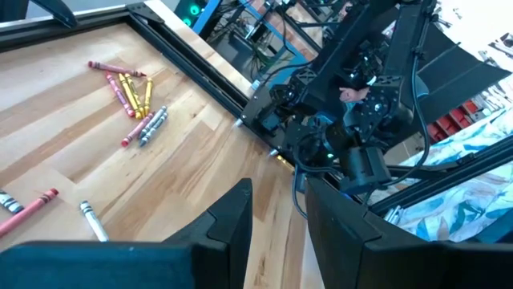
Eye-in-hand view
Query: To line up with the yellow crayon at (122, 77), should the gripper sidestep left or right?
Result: Left
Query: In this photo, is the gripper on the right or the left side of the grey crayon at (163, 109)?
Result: Right
